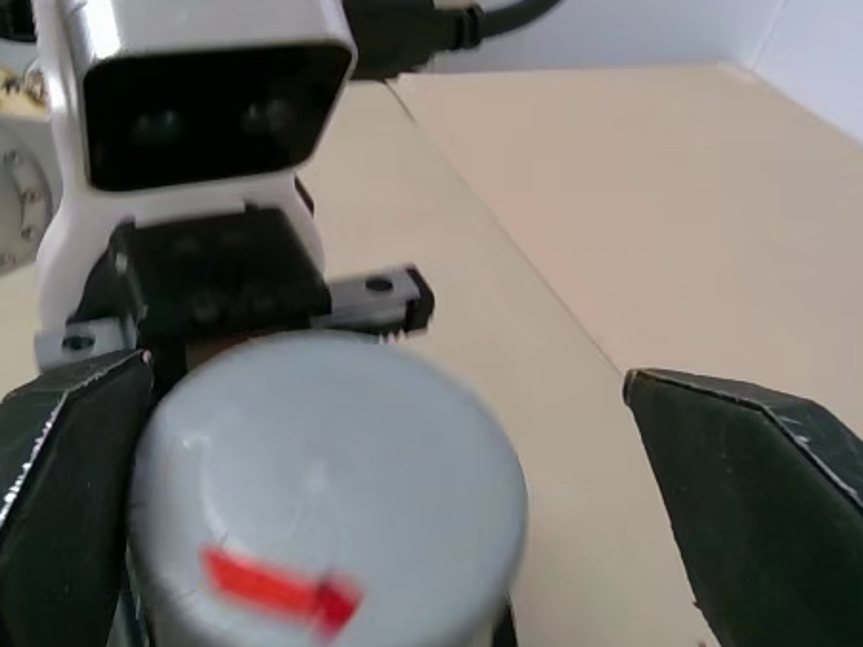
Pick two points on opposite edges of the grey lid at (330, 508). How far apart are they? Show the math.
Physical span ≈ 4.5 cm
Opposite edges: (131, 508), (525, 508)
Span in pixels = 525 - 131 = 394 px
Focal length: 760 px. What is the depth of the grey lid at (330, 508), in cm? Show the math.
Depth = focal length · physical span / span in pixels = 760 · 4.5 / 394 = 8.7 cm
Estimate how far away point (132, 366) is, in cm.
9.2
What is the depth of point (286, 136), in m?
0.134
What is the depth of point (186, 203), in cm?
14.5
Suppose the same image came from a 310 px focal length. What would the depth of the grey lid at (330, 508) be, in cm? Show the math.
Depth = focal length · physical span / span in pixels = 310 · 4.5 / 394 = 3.5 cm
